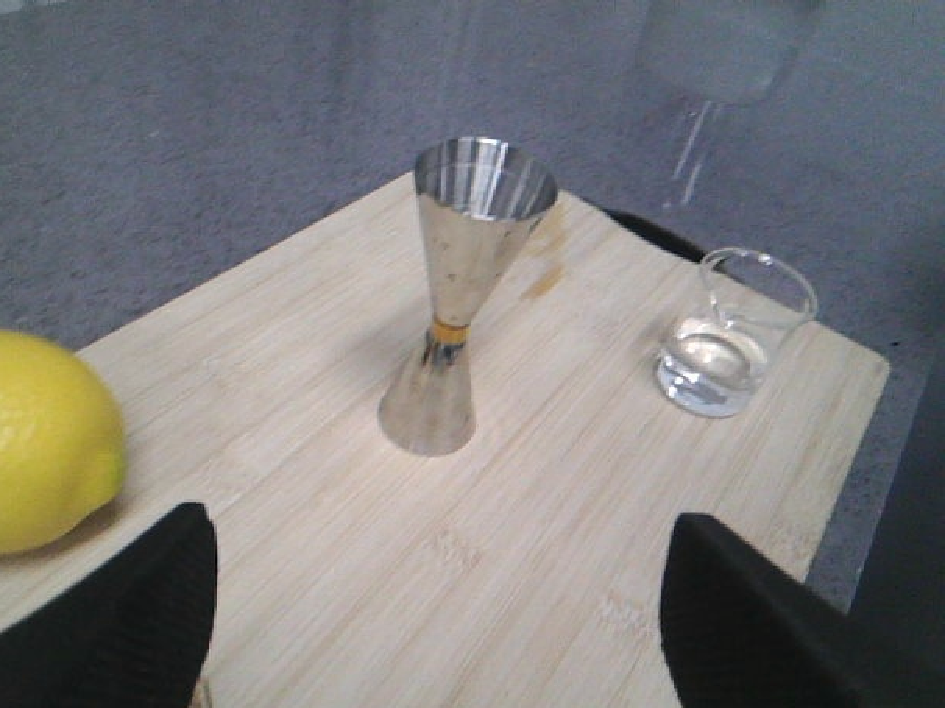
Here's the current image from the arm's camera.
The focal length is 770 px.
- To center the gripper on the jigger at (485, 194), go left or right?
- Right.
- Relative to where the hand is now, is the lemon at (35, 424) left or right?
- Left.
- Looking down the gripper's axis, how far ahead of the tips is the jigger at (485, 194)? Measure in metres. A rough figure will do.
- 0.16 metres.
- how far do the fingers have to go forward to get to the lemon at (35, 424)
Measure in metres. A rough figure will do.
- 0.10 metres.
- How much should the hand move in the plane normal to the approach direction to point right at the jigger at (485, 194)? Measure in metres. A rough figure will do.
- Right by 0.02 metres and up by 0.03 metres.
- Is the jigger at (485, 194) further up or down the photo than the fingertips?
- Up.
